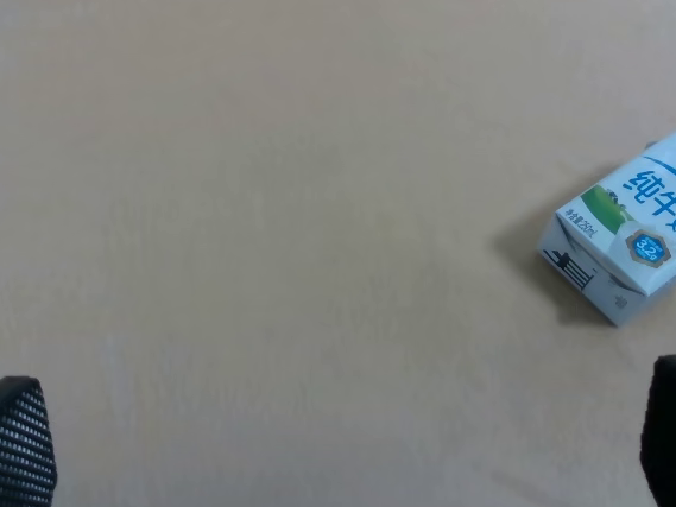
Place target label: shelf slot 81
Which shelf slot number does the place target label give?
The label gives shelf slot 81.
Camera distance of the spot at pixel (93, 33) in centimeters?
About 52.1 cm from the camera.
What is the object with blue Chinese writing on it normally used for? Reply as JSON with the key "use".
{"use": "holding milk for drinking"}
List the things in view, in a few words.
Milk carton, pale tabletop, black gripper fingers
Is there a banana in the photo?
No, there is no banana in view.
